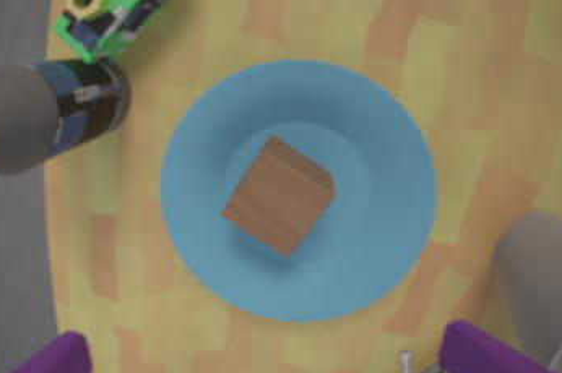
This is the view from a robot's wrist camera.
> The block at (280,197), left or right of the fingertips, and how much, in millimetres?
From here, 11 millimetres right.
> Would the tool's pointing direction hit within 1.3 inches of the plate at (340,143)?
no
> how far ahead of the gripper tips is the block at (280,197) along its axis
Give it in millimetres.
Something like 85 millimetres.
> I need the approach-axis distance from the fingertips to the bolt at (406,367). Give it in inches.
Close to 4.8 inches.
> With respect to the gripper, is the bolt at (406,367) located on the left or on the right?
Right, as far as I can tell.
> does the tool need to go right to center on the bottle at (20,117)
no
